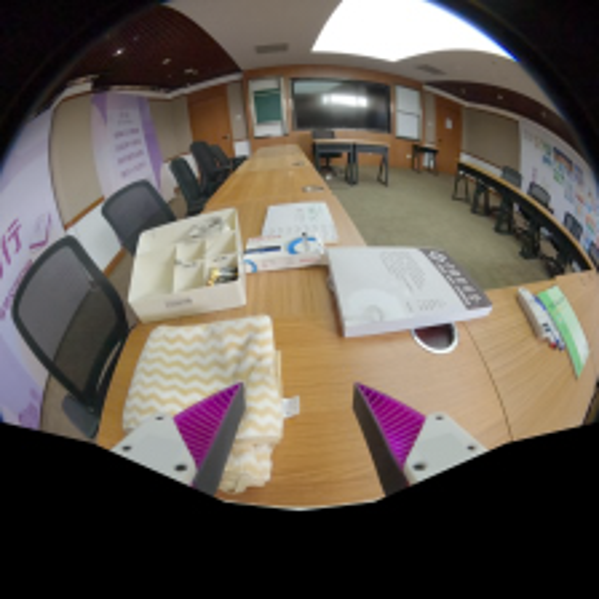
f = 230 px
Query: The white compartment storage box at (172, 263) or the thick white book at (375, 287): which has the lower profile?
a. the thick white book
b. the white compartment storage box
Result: a. the thick white book
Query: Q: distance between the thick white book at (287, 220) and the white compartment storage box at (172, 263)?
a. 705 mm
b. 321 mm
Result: b. 321 mm
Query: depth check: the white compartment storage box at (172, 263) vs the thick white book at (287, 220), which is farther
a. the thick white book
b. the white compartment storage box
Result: a. the thick white book
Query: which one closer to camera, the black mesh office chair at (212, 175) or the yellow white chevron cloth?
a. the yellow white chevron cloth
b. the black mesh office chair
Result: a. the yellow white chevron cloth
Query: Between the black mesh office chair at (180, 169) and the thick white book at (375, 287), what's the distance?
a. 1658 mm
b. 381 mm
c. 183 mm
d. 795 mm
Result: a. 1658 mm
